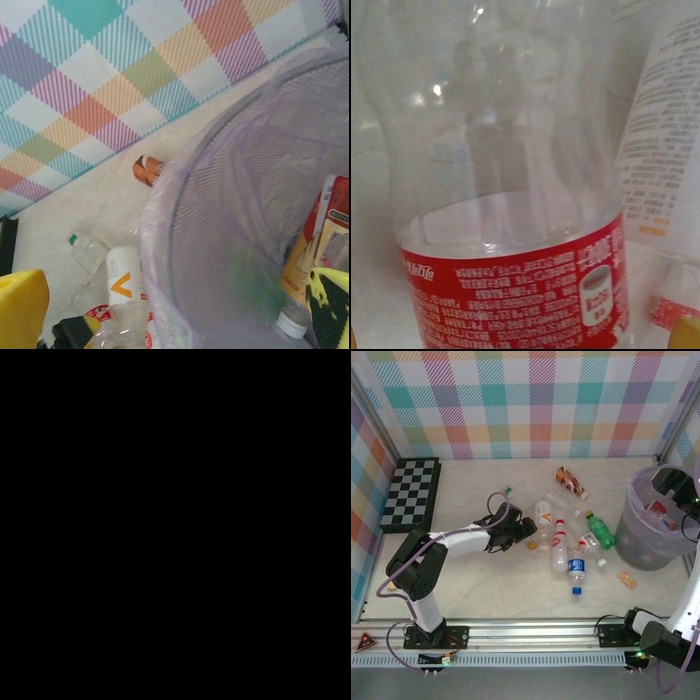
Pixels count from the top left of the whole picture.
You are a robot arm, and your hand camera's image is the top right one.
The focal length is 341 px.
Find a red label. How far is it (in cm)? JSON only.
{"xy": [514, 295], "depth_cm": 6.8}
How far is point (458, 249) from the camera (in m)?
0.069
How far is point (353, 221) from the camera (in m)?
0.104
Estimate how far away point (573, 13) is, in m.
0.138
